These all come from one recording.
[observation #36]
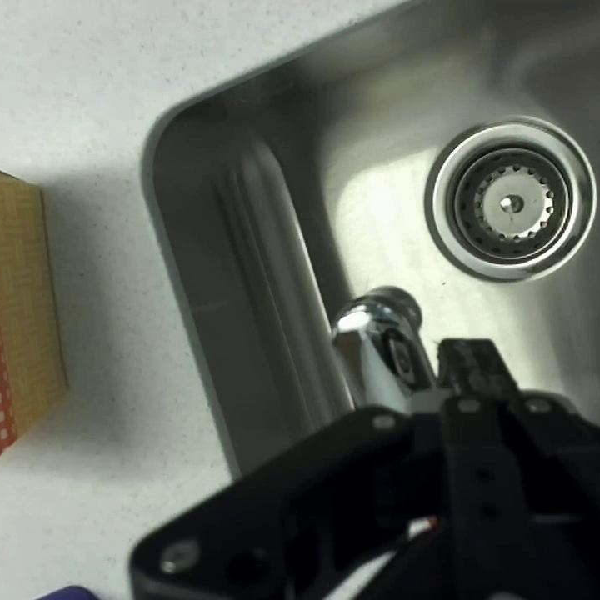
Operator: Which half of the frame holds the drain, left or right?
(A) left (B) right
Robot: (B) right
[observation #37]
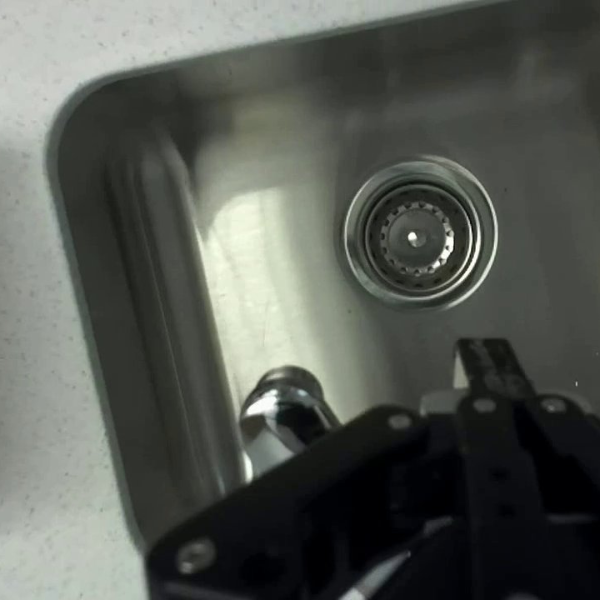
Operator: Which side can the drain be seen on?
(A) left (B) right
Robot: (B) right
